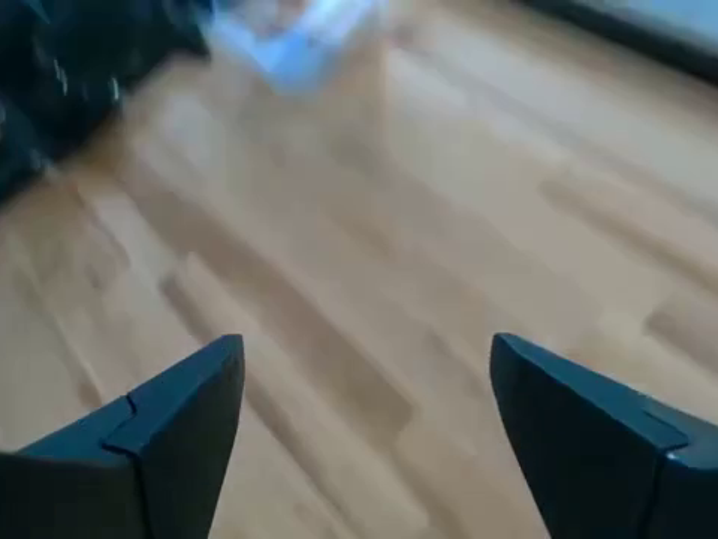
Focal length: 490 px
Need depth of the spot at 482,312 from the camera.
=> Maybe 13.8 in.
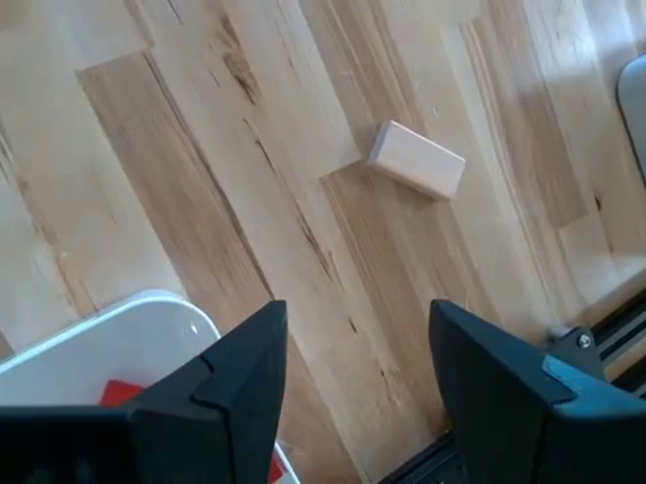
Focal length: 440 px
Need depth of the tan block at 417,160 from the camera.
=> Maybe 11.0 in.
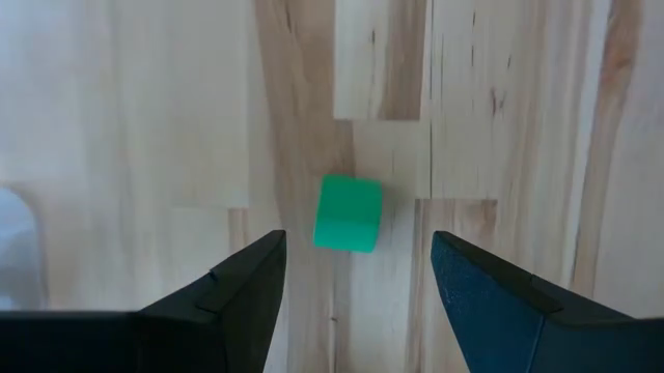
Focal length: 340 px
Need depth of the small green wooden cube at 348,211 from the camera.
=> Maybe 6.5 in.
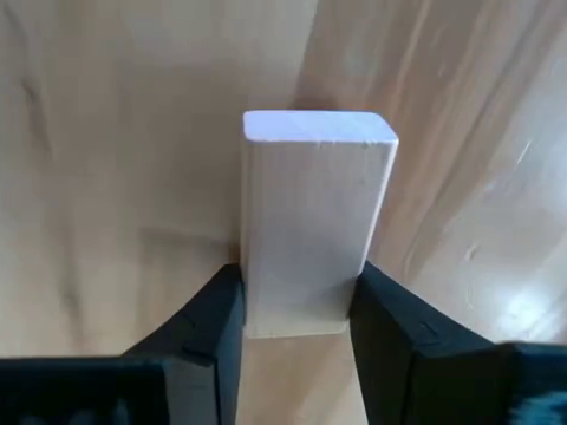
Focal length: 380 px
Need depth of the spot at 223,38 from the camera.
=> Maybe 3.2 in.
